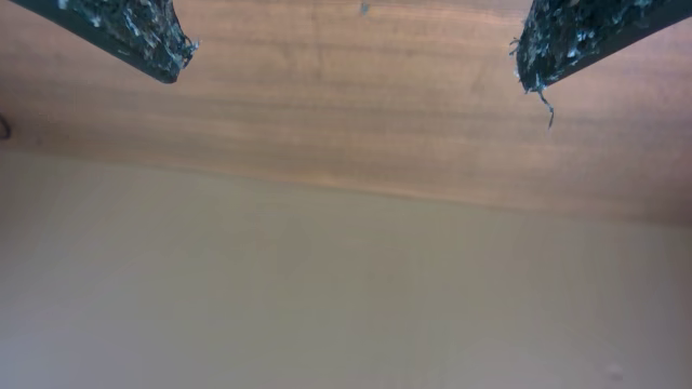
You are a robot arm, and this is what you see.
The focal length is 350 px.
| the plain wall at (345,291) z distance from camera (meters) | 0.579 |
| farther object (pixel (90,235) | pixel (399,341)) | pixel (90,235) |
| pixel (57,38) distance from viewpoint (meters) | 0.401 |
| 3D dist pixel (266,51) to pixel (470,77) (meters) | 0.214 |
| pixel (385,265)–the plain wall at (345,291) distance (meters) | 0.080 |
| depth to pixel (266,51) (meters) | 0.368 |
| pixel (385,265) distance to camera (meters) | 0.593 |
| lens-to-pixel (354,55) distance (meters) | 0.355 |
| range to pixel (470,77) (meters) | 0.356 |
